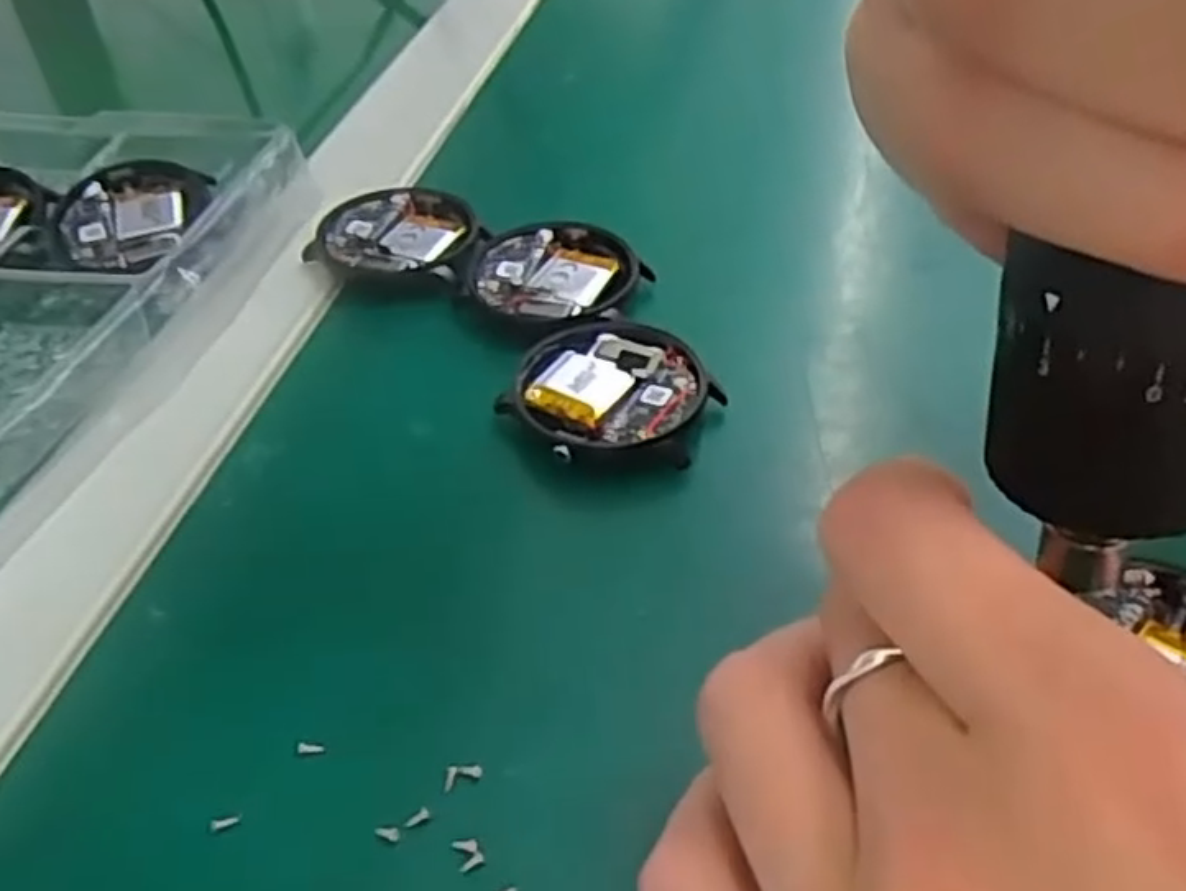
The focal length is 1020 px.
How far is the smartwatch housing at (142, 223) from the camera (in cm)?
29.6
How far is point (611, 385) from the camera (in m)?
0.23
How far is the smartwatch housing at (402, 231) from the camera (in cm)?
29.2
